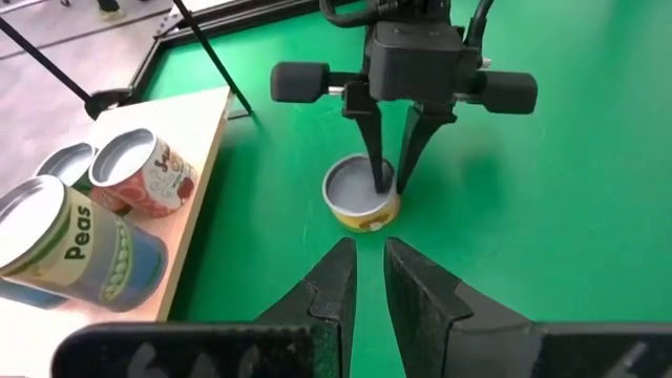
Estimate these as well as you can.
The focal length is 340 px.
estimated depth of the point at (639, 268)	0.23 m
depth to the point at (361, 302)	0.26 m
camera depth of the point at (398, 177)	0.29 m
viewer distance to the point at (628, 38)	0.33 m
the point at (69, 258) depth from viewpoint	0.21 m
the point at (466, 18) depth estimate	0.41 m
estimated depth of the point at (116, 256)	0.24 m
